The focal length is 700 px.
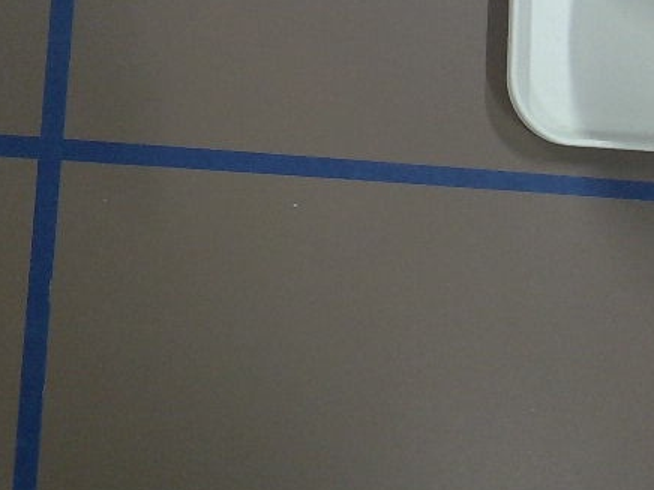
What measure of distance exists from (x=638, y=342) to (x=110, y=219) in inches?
10.69

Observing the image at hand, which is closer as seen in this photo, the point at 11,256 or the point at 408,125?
the point at 11,256

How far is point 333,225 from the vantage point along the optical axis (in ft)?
1.116

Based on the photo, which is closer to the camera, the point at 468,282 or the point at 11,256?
the point at 11,256

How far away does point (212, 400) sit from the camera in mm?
332

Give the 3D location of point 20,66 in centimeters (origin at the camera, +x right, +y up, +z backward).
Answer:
(-14.0, 8.2, -32.1)

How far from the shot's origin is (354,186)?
0.342 m

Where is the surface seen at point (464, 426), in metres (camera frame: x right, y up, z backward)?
(0.068, -0.090, -0.348)

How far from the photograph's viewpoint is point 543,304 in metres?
0.354

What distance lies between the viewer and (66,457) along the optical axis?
324 mm

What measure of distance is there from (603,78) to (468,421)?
0.625 feet

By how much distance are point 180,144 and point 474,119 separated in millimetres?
146

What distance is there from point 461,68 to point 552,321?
0.138 m

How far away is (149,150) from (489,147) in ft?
0.550

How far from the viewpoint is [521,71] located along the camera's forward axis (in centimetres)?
34.5

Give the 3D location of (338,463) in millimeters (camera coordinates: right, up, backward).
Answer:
(6, -104, -340)

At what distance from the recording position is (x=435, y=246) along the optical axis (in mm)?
347

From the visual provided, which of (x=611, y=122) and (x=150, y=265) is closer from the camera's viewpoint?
(x=150, y=265)

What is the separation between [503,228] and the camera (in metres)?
0.352

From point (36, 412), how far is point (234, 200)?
0.129 meters

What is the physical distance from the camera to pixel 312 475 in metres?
0.339
